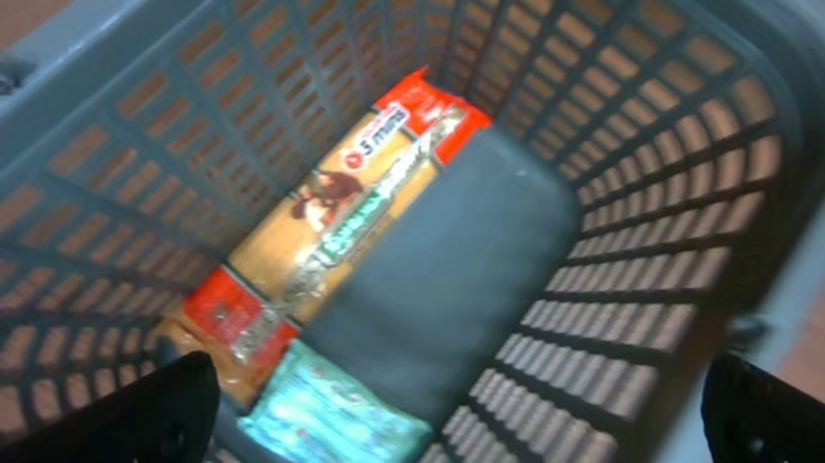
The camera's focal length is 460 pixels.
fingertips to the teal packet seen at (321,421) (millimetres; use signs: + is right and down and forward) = -102, 224, 175
